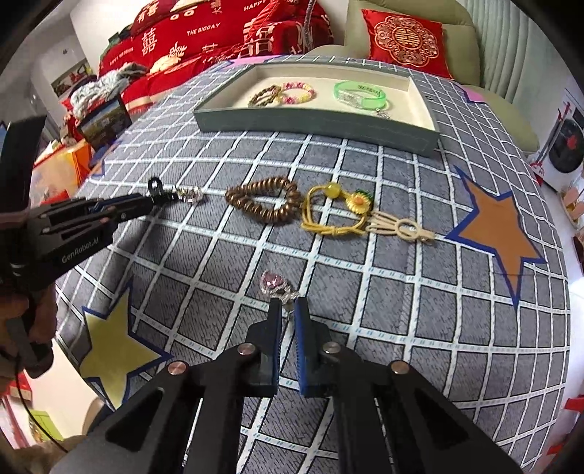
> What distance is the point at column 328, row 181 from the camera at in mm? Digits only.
187
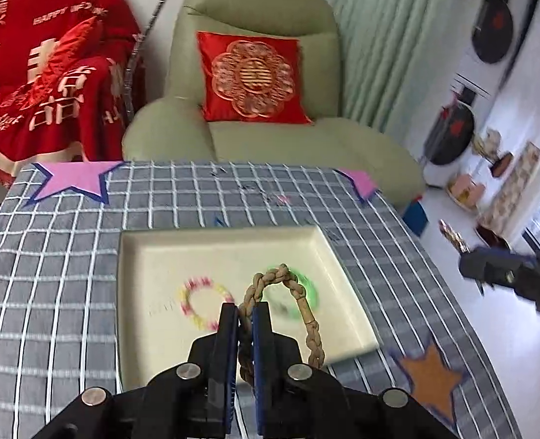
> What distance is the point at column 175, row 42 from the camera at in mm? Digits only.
1066
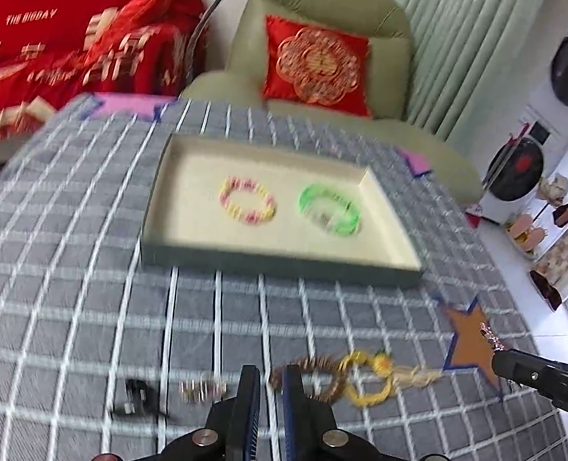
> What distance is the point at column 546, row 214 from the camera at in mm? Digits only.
1814
